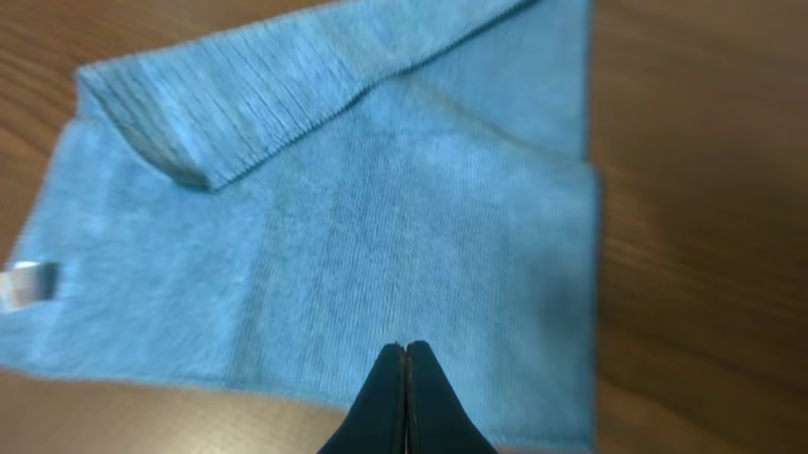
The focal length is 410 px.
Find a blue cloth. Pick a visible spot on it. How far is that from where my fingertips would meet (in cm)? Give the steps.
Where the fingertips would meet: pixel (399, 375), depth ~ 9.5 cm
Blue cloth: pixel (321, 199), depth ~ 22.0 cm
Ahead = object depth - fingertip depth = 22.0 - 9.5 = 12.5 cm
Right of the fingertips ~ -4.2 cm
Down from the fingertips ~ -4.8 cm
Straight-line distance = sqrt(ahead**2 + right**2 + down**2) = sqrt(12.5**2 + (-4.2)**2 + (-4.8)**2) = 14.0 cm
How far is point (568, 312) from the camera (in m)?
0.191
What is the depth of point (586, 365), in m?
0.183
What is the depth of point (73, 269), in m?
0.218
